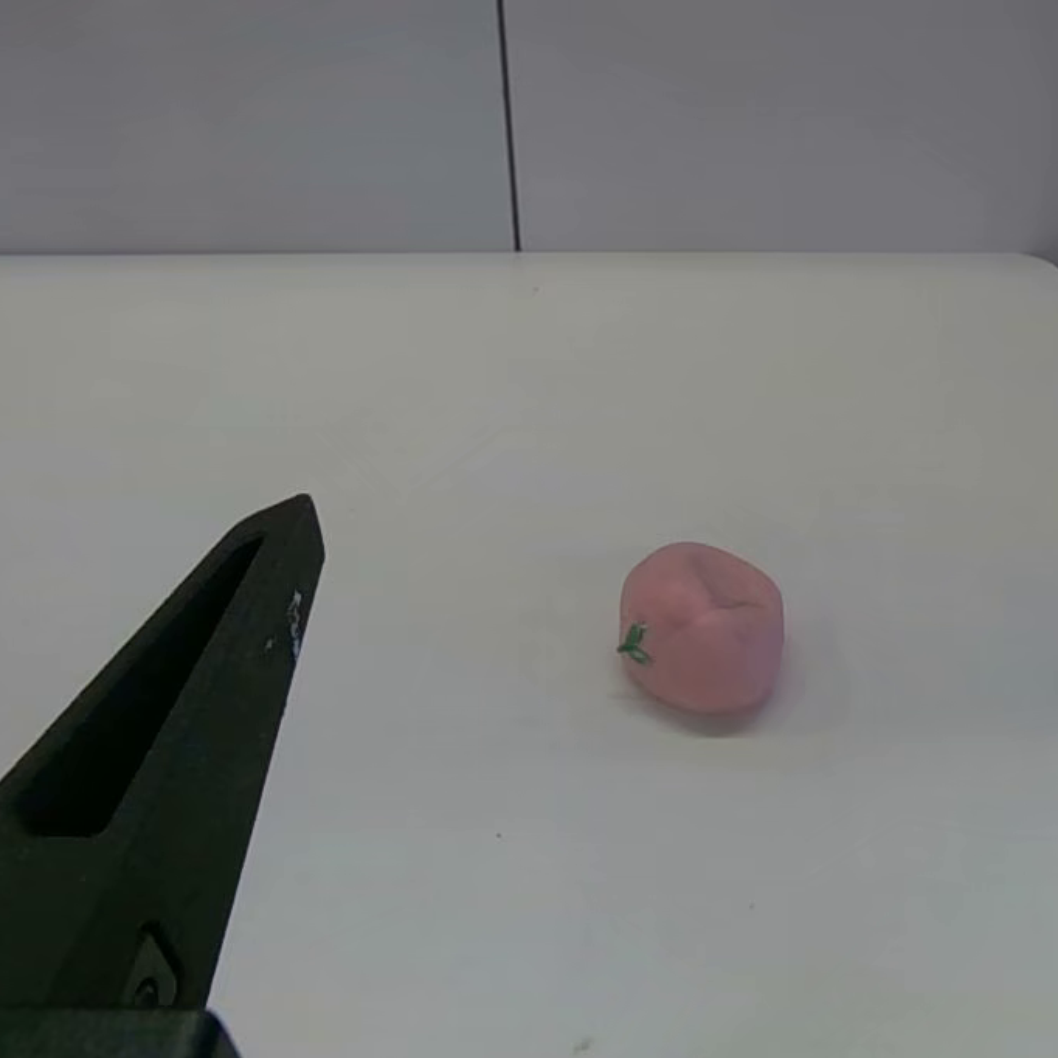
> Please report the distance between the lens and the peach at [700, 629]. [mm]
I'd estimate 307 mm.
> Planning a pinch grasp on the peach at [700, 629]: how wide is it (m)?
0.053 m, roughly.
